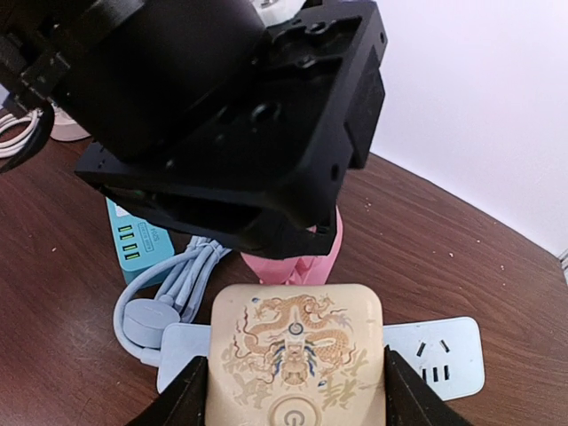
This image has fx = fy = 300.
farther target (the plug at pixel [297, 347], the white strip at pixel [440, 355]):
the white strip
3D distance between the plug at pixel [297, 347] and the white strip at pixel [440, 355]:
3.7 in
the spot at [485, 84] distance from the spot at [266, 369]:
20.1 in
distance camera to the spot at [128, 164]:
2.7 in
